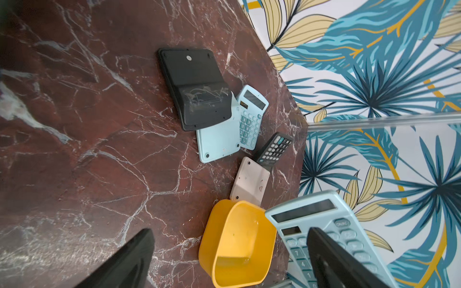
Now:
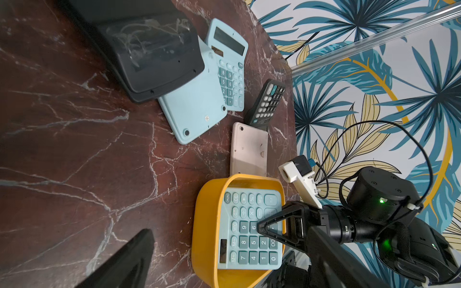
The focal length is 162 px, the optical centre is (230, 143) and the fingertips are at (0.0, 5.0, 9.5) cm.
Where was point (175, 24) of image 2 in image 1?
[219, 90]
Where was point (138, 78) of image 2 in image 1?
[190, 117]
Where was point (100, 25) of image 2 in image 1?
[180, 87]
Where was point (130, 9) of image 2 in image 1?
[197, 79]
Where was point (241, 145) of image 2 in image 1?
[245, 175]
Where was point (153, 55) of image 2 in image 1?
[202, 107]
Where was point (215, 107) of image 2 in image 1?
[231, 143]
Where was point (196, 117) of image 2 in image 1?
[216, 147]
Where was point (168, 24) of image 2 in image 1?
[216, 90]
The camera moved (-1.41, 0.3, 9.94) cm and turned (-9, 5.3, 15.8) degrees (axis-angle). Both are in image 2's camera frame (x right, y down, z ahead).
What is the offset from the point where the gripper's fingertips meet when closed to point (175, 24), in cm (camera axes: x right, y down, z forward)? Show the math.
Match in image 1: (219, 90)
Lens distortion: small
With the camera's turn undone = (219, 90) rotated by (9, -5.3, -15.8) degrees = (184, 67)
Disparity in y = 67 - 24 = 43 px
Pixels from centre = 67 - 143 = -76 px
Depth = (focal length * move down - pixels from centre * move ahead) / disparity = (162 * 0.3 - (-76) * 9.94) / 43 = (48.6 - (-755.44)) / 43 = 804.04 / 43 = 18.7 cm
Right of the camera ~ -6.4 cm
Down from the camera ~ -13.0 cm
Offset = (right, down, depth) - fingertips = (-6.4, -13.0, 18.7) - (0.0, 5.0, 9.5) = (-6.4, -18.0, 9.2) cm
Would closing now pinch that exact spot? no
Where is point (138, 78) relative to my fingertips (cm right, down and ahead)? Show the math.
Match in image 1: (190, 117)
Lens distortion: small
With the camera's turn undone = (190, 117) rotated by (9, -5.3, -15.8) degrees = (163, 104)
Disparity in y = 104 - 78 = 26 px
Pixels from centre = 104 - 143 = -39 px
Depth = (focal length * move down - pixels from centre * move ahead) / disparity = (162 * 0.3 - (-39) * 9.94) / 26 = (48.6 - (-387.66)) / 26 = 436.26 / 26 = 16.8 cm
Right of the camera ~ -9.5 cm
Down from the camera ~ -6.4 cm
Offset = (right, down, depth) - fingertips = (-9.5, -6.4, 16.8) - (0.0, 5.0, 9.5) = (-9.5, -11.4, 7.3) cm
Would closing now pinch that exact spot? no
